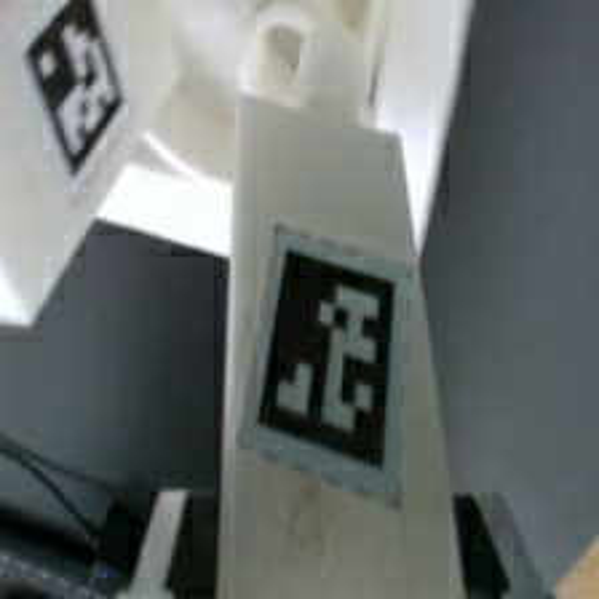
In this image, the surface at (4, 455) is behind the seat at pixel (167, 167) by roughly 22.0 cm.
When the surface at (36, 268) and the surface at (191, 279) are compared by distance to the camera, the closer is the surface at (36, 268).
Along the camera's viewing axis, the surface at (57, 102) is 10.1 cm out.
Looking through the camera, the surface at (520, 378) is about 21.8 cm away.
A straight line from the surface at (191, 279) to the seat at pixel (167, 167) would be 7.5 cm long.
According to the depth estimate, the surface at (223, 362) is 25.8 cm from the camera.
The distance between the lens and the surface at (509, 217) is 17.7 cm.
